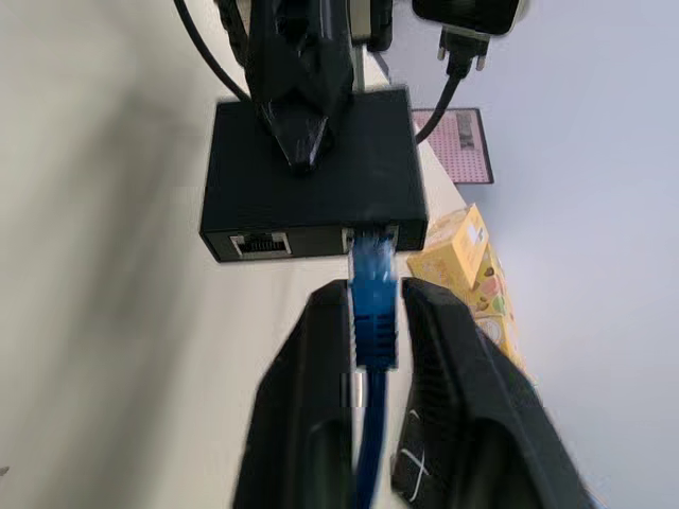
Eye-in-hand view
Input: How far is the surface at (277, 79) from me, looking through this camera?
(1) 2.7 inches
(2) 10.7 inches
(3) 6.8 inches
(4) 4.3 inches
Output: 4
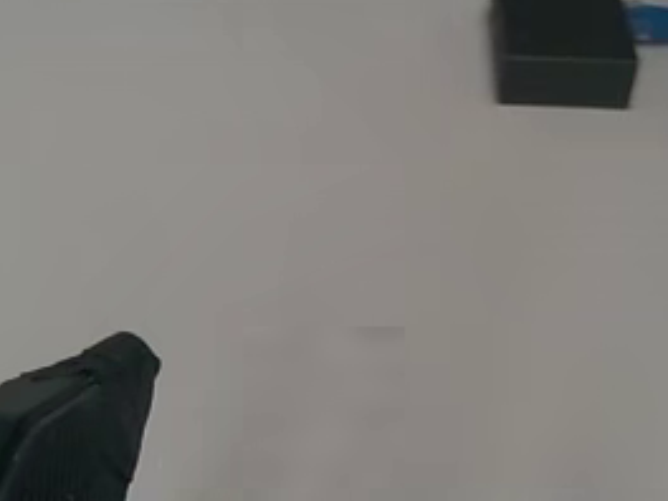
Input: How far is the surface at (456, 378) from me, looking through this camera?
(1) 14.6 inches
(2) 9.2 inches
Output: 2
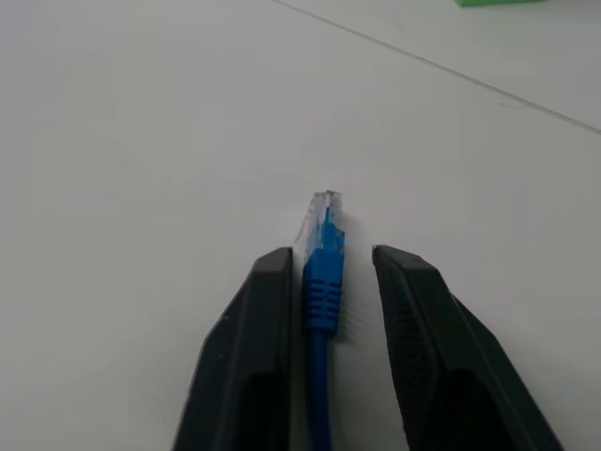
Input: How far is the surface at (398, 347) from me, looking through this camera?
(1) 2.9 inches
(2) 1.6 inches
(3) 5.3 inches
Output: 1
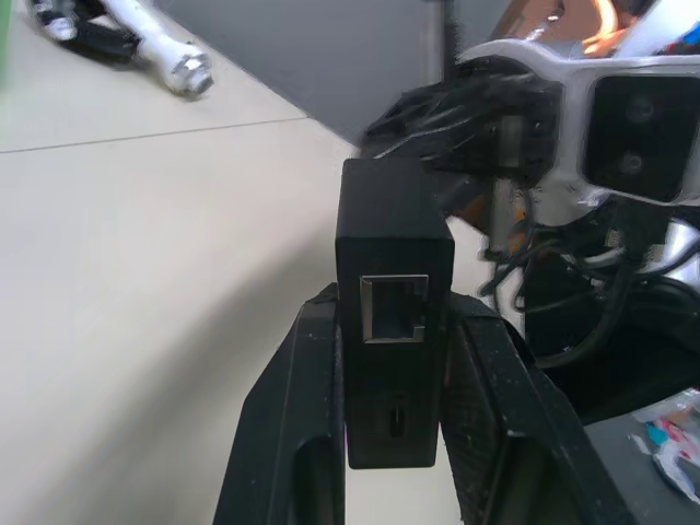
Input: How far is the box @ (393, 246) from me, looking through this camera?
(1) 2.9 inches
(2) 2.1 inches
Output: 1
